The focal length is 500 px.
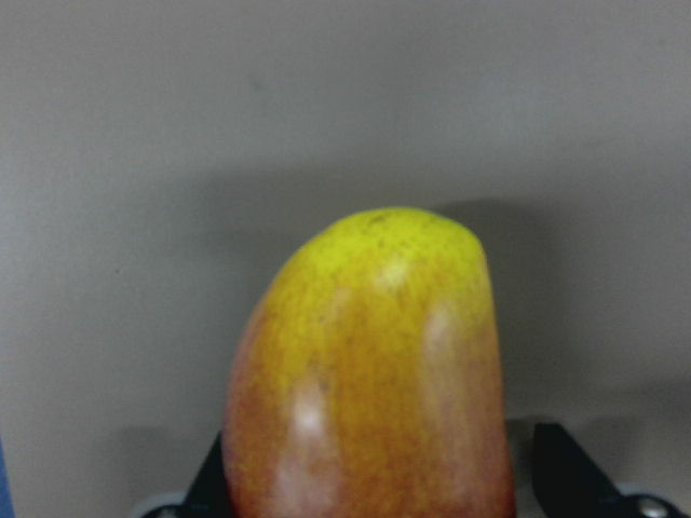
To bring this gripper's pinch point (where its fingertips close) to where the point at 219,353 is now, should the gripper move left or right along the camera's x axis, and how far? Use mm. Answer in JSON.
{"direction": "left", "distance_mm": 49}

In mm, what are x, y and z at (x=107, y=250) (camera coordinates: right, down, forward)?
(-67, -3, 139)

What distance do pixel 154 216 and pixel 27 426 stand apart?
7.2 centimetres

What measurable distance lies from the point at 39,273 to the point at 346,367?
3.93 inches

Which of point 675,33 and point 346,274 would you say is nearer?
point 346,274

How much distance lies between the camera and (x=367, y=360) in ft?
0.30

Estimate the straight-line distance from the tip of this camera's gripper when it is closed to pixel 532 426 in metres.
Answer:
0.04

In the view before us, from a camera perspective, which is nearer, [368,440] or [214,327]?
[368,440]

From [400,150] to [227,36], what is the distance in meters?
0.06

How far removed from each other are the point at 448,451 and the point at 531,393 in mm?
60

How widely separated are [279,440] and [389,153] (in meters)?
0.08

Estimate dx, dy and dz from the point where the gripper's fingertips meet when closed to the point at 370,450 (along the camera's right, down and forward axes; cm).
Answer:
(-0.8, -2.4, -7.1)

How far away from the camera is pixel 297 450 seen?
0.300 feet

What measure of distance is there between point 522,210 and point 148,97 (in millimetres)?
105

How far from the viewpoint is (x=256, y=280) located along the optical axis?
13.9 centimetres

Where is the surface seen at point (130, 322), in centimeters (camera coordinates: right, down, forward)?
(-6.1, 1.7, 14.1)

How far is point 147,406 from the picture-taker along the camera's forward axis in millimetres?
143

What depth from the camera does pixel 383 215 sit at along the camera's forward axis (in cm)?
10.4

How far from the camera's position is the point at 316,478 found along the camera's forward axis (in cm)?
9.0

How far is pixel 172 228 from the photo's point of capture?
5.43 inches

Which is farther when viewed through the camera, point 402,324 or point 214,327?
point 214,327

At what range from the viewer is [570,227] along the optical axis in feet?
0.45

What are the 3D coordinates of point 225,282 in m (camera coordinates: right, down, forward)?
(-0.034, 0.006, 0.139)

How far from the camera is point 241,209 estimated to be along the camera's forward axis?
5.40 inches
